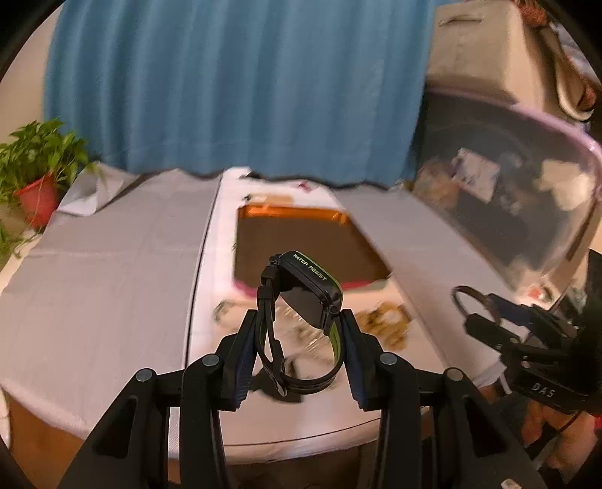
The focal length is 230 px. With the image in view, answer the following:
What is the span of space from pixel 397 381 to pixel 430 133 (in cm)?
84.0

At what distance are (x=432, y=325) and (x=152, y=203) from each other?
2.095ft

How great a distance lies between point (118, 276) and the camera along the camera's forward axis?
0.938 feet

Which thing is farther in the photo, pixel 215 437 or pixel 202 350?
pixel 202 350

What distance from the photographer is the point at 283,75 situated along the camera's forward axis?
0.454m

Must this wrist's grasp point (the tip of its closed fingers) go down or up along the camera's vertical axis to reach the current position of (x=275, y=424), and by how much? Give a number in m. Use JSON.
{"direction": "down", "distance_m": 0.126}

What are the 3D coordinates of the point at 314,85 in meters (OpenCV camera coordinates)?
(0.040, -0.455, 0.501)

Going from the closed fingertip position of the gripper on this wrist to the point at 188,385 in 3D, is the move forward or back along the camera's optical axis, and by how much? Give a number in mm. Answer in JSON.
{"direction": "back", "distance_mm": 74}

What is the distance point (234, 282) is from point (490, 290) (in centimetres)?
52.0

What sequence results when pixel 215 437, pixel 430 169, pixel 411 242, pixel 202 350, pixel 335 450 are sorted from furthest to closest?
1. pixel 430 169
2. pixel 411 242
3. pixel 202 350
4. pixel 335 450
5. pixel 215 437

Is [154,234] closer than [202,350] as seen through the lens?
No

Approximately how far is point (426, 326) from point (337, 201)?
41.2 centimetres

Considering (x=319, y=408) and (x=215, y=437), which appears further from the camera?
(x=319, y=408)

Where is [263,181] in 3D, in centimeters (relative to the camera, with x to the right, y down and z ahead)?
(-10.7, -22.1, 66.6)

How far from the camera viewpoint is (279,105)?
19.86 inches

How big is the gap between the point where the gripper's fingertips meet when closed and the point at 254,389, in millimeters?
134

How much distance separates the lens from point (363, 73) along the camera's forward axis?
45.9cm

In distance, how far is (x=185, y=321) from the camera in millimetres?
255

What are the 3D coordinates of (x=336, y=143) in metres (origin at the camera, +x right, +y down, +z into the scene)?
(0.105, -0.311, 0.588)

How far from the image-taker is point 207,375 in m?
0.063

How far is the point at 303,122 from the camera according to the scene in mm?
561

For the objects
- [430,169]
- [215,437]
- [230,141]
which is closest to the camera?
[215,437]

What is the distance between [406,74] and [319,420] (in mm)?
842

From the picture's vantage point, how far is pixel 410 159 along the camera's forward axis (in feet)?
2.396

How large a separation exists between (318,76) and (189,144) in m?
0.407

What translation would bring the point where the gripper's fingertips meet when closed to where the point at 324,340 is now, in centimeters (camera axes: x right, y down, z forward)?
(3.1, 6.8, 13.6)

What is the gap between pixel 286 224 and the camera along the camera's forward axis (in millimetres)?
478
